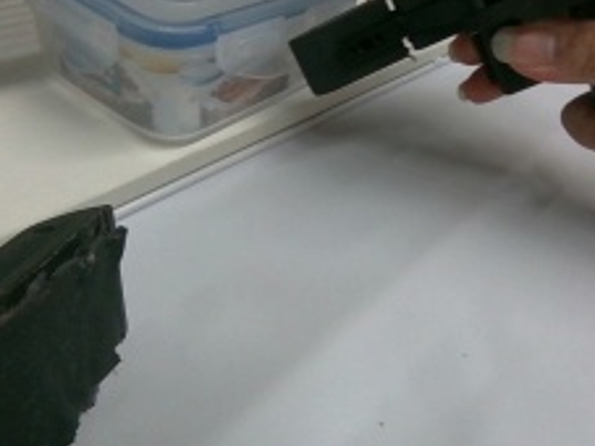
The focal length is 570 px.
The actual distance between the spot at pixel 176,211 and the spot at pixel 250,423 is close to 8.9 cm.
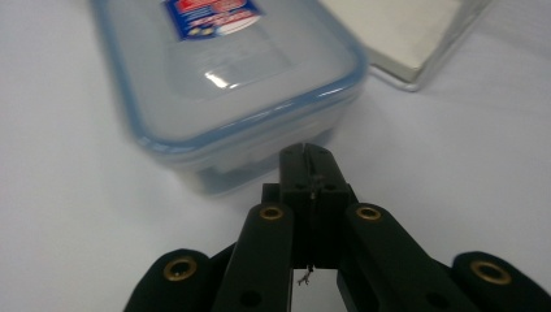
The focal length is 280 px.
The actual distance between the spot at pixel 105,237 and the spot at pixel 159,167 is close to 3.8 cm.
